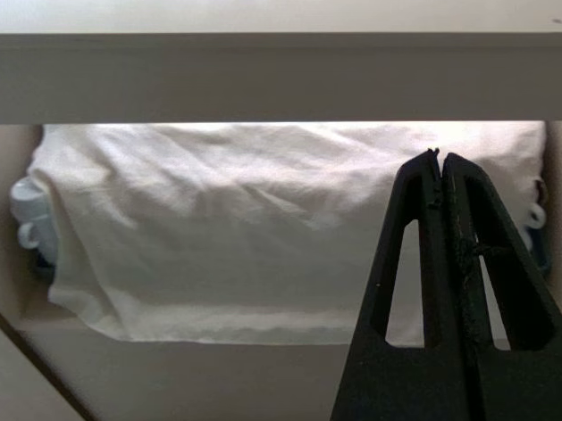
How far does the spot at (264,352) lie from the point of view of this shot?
It's roughly 0.931 m from the lens.

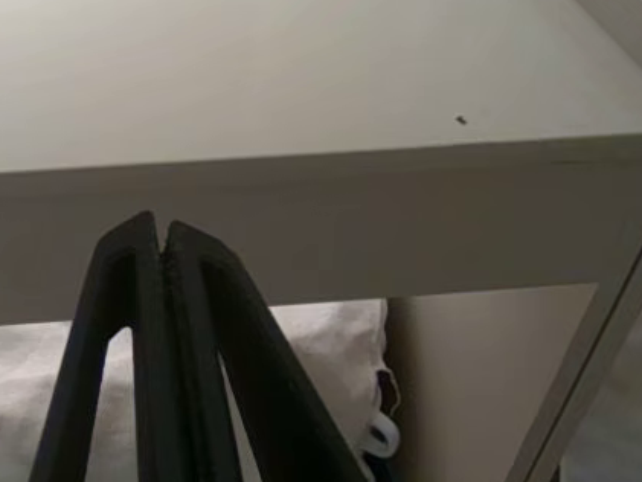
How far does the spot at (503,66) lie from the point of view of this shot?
It's roughly 0.530 m from the lens.

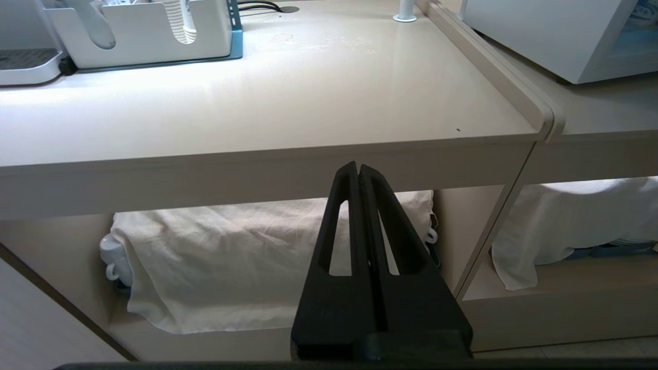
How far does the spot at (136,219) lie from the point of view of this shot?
It's roughly 0.754 m from the lens.

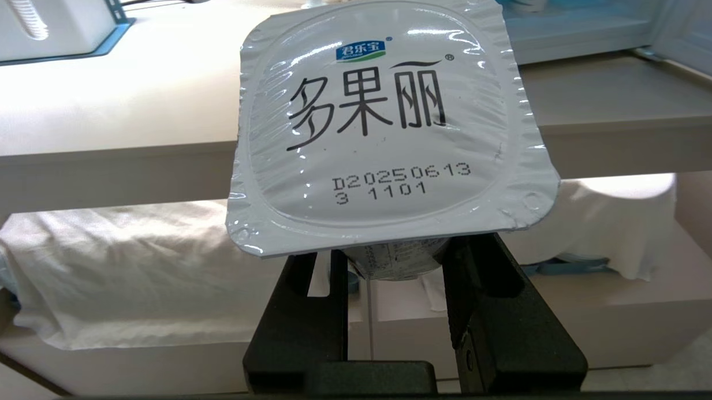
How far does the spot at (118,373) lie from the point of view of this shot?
It's roughly 0.941 m from the lens.

